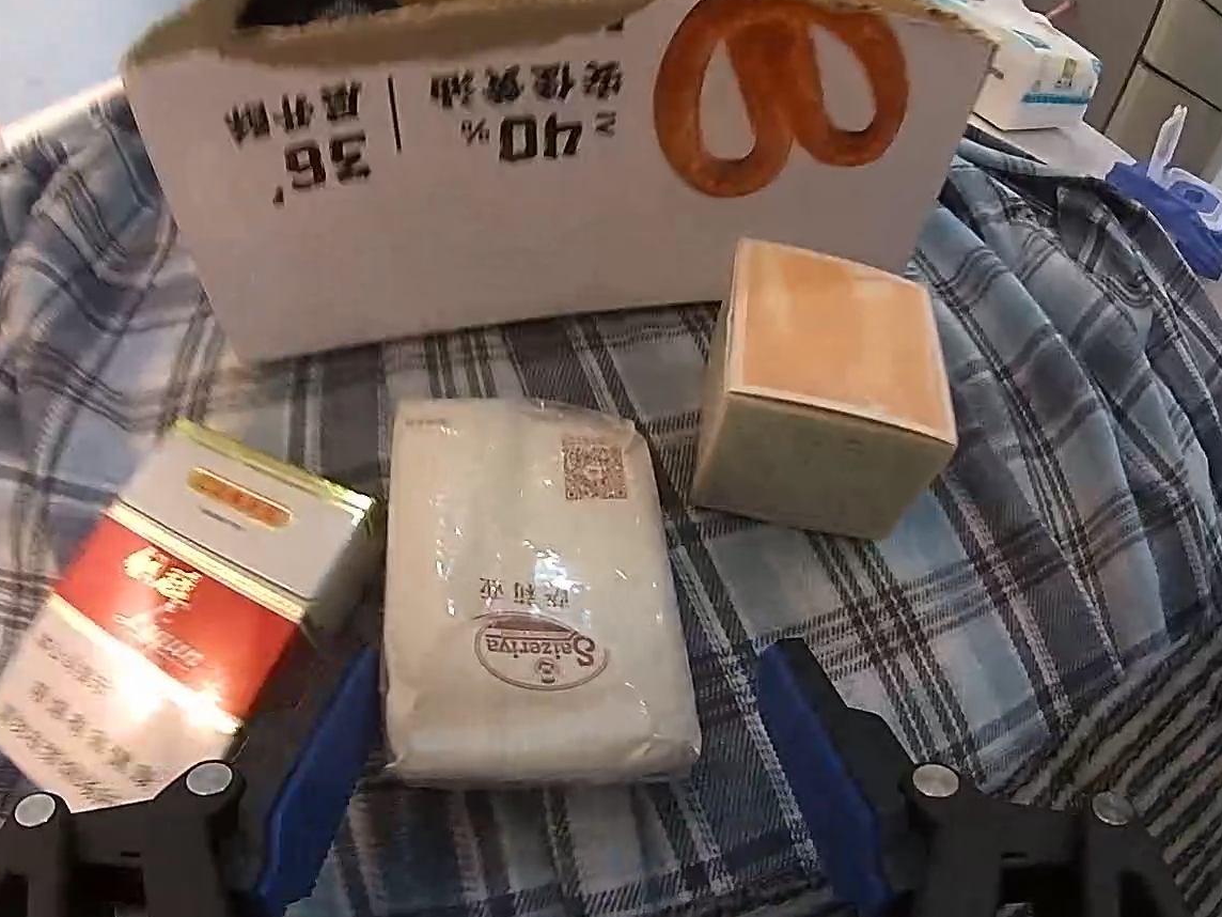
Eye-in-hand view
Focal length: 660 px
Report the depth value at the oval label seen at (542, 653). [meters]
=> It's roughly 0.108 m from the lens.
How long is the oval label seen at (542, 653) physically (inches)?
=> Best guess, 0.9 in.
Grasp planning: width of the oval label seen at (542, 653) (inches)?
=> Just about 0.5 in.
